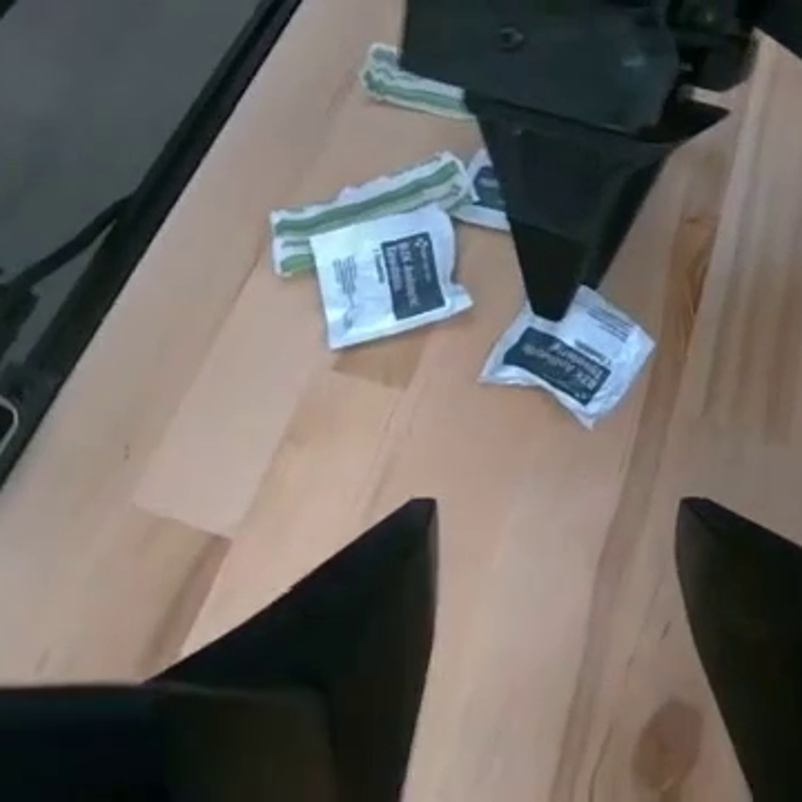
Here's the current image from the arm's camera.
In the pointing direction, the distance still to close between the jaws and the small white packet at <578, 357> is 16 cm.
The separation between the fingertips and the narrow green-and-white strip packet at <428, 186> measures 23 cm.
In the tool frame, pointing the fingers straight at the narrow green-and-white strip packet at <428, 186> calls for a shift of 4 cm left and 3 cm up.
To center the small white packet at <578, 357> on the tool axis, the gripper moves 2 cm right and 2 cm down.
